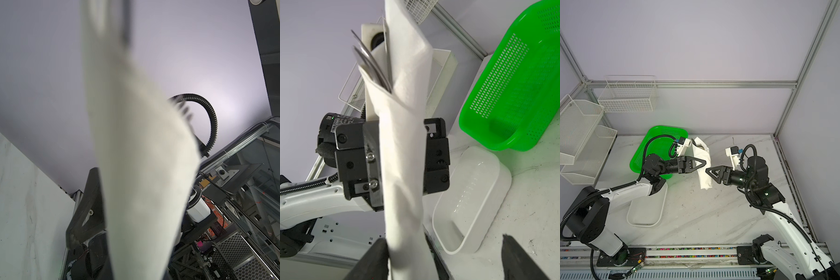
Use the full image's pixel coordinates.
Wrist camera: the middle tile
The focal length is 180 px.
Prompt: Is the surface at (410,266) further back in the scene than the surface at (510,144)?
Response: No.

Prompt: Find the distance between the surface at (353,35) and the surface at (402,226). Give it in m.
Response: 0.741m.

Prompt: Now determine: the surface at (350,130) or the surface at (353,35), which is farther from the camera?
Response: The surface at (353,35).

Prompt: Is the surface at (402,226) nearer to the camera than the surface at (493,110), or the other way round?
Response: The surface at (402,226).

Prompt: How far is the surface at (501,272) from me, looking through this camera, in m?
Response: 0.345m.

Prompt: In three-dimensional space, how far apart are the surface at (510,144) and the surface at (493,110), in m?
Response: 0.244m.

